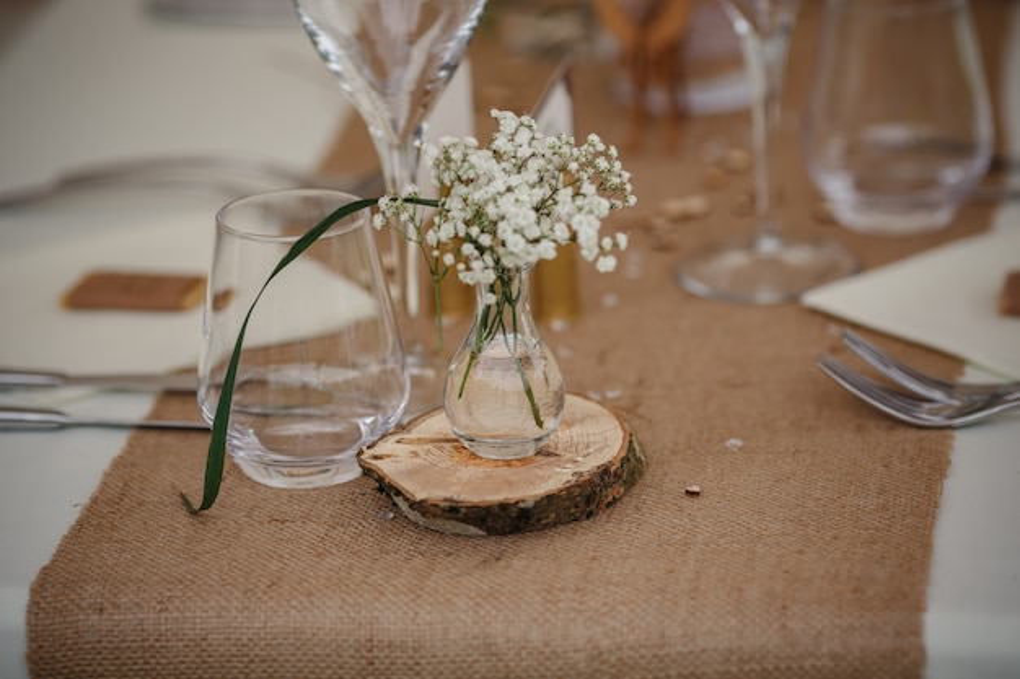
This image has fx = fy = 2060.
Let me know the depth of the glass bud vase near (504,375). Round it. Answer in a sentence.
The camera is separated from the glass bud vase near (504,375) by 29 inches.

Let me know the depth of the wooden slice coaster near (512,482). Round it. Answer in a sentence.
The camera is separated from the wooden slice coaster near (512,482) by 28 inches.

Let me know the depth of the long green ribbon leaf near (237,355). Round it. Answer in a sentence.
The camera is separated from the long green ribbon leaf near (237,355) by 28 inches.

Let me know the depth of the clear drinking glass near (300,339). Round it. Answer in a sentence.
The camera is separated from the clear drinking glass near (300,339) by 30 inches.

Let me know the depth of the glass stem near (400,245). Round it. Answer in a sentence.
The camera is separated from the glass stem near (400,245) by 35 inches.

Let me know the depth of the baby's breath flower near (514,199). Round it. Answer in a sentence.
The camera is separated from the baby's breath flower near (514,199) by 27 inches.

